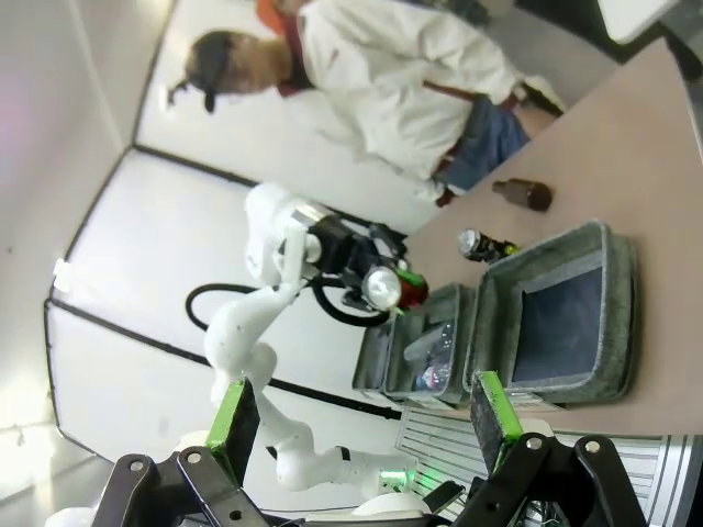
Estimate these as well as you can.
point (x=561, y=172) depth (from camera) (feet): 2.2
more distant: point (x=472, y=145) or point (x=121, y=222): point (x=121, y=222)
range to point (x=75, y=186) (feet): 5.6
point (x=475, y=305) depth from viewpoint (feet): 2.2
real distance point (x=475, y=305) to point (x=561, y=172) (feet): 1.0
Euclidean distance point (x=472, y=145) to point (x=121, y=222) (feet): 5.1
